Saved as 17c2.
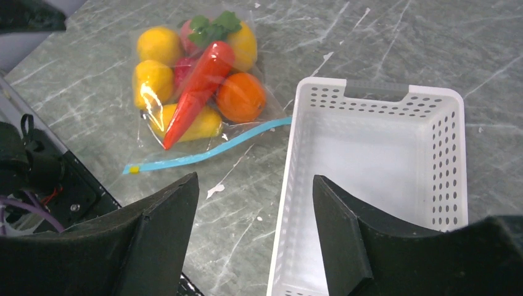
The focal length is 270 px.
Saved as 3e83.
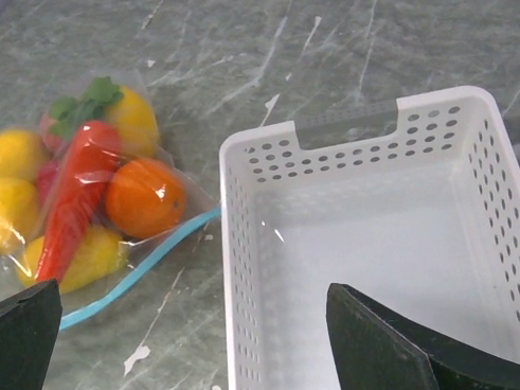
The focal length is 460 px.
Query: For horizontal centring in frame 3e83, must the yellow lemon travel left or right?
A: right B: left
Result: A
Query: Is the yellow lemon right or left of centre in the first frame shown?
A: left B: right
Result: A
